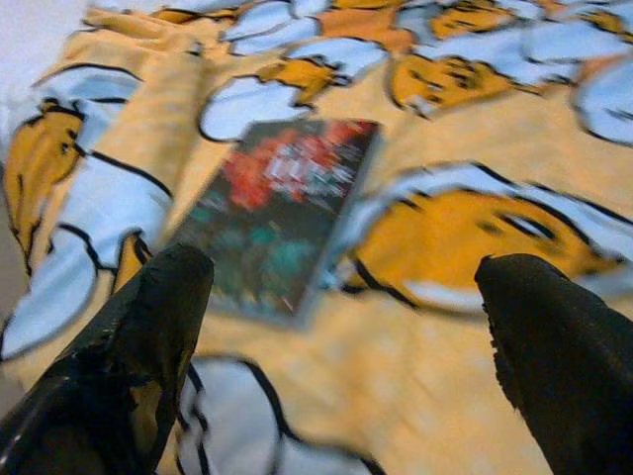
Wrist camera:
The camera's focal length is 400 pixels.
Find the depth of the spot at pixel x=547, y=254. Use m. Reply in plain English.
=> It's roughly 0.243 meters from the lens.
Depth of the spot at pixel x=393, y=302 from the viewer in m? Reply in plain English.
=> Somewhere near 0.240 meters.
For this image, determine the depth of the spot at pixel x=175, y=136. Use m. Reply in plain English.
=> The spot at pixel x=175, y=136 sits about 0.388 meters away.
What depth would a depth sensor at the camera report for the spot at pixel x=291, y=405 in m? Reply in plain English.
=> Looks like 0.218 meters.
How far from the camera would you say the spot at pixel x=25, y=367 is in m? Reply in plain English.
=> It's roughly 0.281 meters from the lens.
